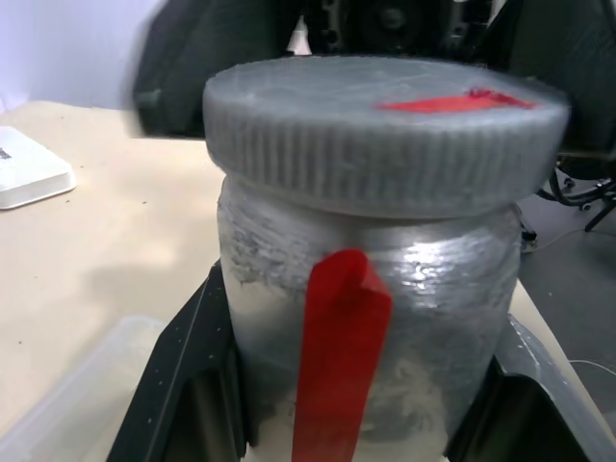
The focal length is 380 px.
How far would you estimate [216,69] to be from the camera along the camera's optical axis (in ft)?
0.207

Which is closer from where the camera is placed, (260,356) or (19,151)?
(260,356)

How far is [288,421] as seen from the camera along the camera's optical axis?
6.1cm

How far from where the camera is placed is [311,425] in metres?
0.059

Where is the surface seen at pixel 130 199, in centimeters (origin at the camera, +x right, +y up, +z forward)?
(-16.8, 3.0, 35.6)

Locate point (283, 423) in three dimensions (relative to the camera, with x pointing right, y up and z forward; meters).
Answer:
(-0.004, -0.031, 0.062)

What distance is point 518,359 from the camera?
0.061 meters

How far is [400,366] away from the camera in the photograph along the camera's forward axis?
55 millimetres

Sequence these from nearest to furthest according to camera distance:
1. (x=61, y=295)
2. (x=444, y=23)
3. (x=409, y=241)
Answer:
(x=409, y=241) < (x=444, y=23) < (x=61, y=295)

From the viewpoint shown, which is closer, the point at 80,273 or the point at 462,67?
the point at 462,67

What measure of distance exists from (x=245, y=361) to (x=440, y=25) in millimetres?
92

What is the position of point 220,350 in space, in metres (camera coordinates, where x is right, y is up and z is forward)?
(-0.014, -0.019, 0.060)

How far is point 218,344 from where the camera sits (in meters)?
0.061

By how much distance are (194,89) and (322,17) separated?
5.4 centimetres

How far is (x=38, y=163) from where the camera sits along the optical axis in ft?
1.161

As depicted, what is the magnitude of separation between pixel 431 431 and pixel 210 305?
0.043 metres

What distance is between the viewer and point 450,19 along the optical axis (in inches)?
3.70

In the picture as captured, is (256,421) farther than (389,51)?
No

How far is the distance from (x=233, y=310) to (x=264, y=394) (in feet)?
0.048

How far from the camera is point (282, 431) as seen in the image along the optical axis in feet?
0.205

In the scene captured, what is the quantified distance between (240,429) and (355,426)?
0.022 m

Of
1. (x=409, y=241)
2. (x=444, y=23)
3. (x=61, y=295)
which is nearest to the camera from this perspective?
(x=409, y=241)
